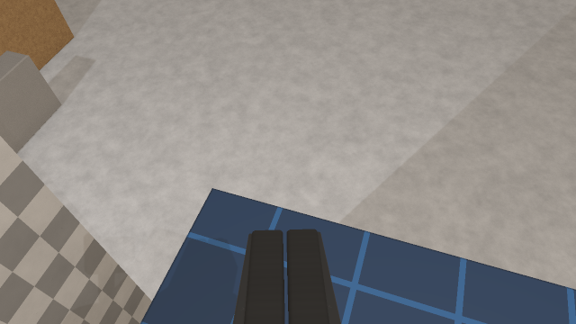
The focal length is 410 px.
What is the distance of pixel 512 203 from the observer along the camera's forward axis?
134.9 cm

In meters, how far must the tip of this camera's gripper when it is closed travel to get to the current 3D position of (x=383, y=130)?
1.485

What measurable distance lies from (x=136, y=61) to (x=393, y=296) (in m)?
1.865

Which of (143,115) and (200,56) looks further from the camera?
(200,56)

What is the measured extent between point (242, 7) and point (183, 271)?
2.040m

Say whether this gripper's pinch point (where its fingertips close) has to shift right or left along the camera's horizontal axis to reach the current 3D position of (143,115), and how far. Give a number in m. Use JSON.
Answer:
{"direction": "left", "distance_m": 0.586}

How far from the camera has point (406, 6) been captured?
2050mm

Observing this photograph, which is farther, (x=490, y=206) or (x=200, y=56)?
(x=200, y=56)

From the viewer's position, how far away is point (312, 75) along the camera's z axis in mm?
1762

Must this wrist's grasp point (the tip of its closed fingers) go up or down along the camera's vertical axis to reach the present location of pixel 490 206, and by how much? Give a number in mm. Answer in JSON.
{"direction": "down", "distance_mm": 117}

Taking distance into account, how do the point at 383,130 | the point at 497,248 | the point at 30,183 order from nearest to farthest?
the point at 30,183
the point at 497,248
the point at 383,130

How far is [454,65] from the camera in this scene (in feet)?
5.815

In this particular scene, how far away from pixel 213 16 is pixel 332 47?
2.105 feet

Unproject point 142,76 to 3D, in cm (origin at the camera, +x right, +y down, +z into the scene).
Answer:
(-64.4, -38.1, 179.3)

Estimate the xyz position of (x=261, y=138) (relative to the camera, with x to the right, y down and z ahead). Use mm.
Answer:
(-102, -92, 1555)

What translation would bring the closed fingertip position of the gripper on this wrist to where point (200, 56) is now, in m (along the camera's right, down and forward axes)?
(-0.403, -0.518, 1.733)

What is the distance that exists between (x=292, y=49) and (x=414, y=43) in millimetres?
562

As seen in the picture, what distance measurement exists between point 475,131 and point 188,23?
1422 millimetres

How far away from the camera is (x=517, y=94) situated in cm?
165.2

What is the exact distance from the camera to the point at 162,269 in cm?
124.9

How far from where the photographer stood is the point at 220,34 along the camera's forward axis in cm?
195.8

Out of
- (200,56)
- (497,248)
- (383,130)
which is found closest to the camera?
(497,248)

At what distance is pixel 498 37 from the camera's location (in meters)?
1.879

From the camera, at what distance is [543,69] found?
5.700 feet

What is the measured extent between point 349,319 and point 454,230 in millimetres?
1184

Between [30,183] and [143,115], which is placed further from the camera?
[143,115]

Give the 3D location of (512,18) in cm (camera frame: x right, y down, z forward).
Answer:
(108.8, -69.6, 196.3)
